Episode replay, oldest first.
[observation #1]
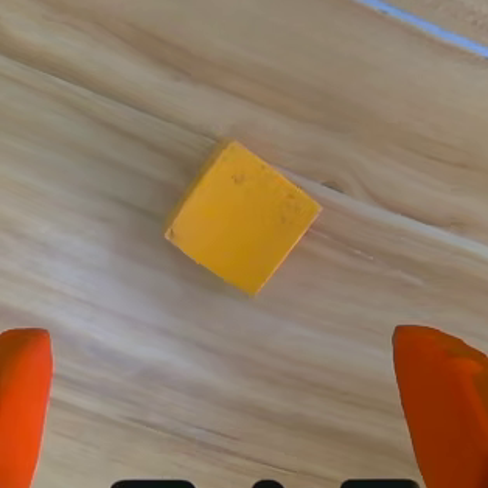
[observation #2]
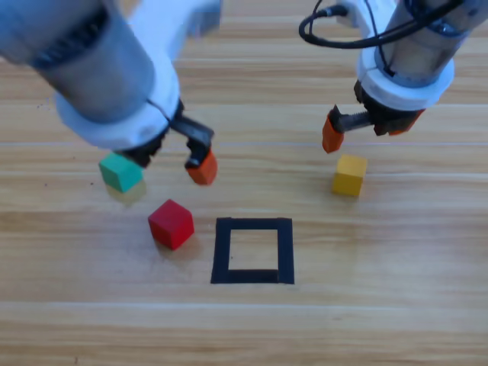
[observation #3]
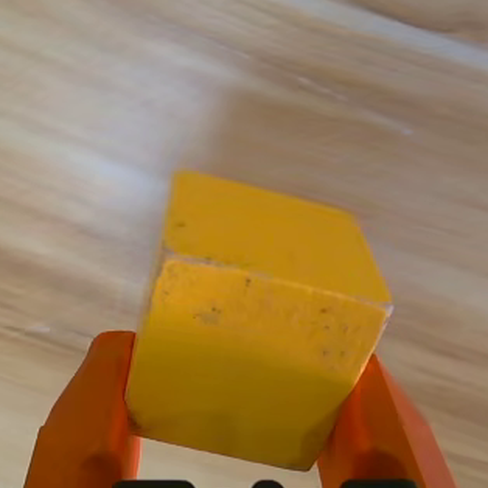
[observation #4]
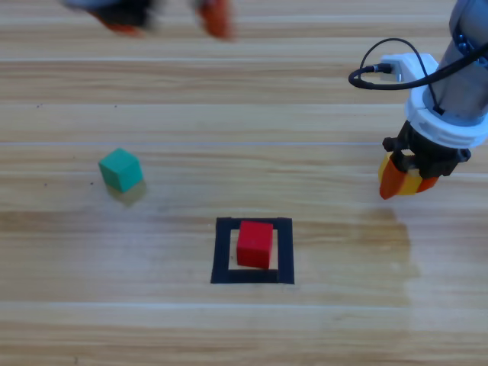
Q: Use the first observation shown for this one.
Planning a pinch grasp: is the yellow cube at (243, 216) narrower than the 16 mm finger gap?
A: No.
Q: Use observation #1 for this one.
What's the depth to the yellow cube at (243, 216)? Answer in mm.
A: 204 mm.
